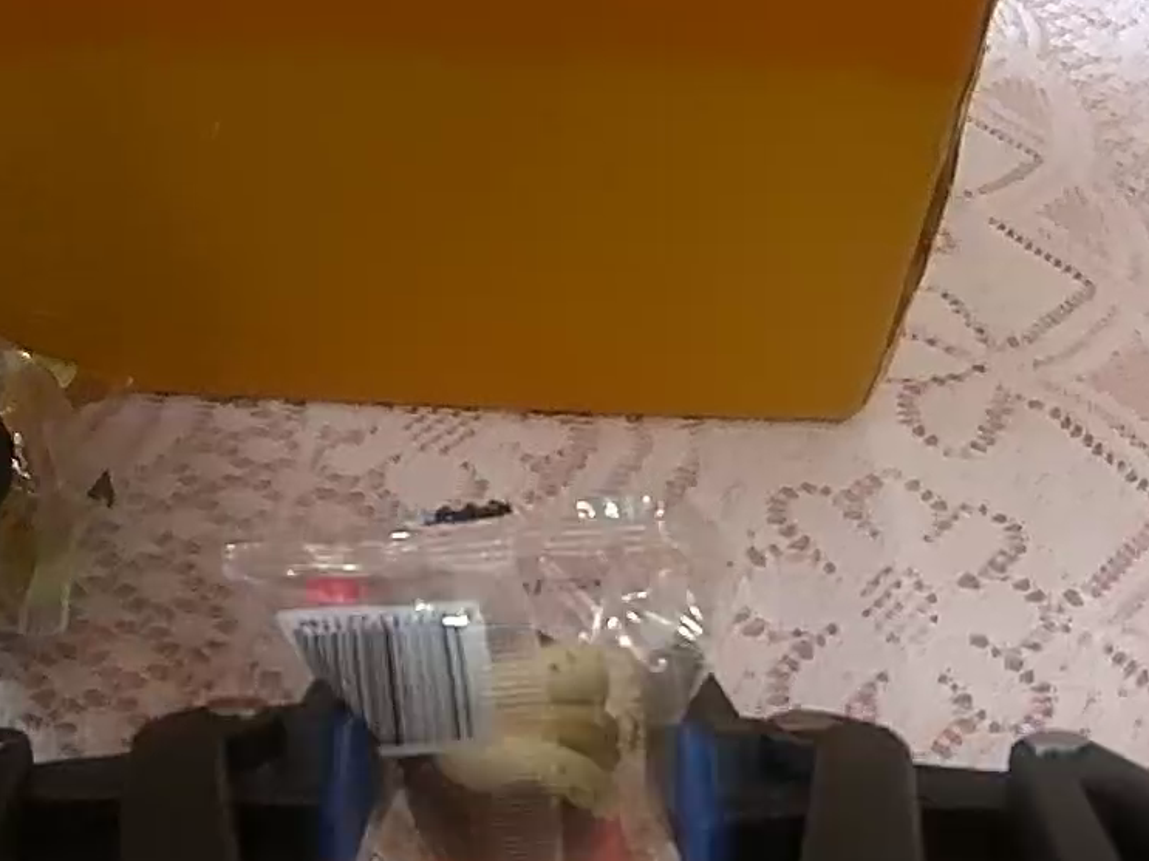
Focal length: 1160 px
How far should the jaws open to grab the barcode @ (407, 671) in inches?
0.7 inches
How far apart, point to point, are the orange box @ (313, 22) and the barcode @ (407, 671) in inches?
4.1 inches
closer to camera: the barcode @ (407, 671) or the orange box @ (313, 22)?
the barcode
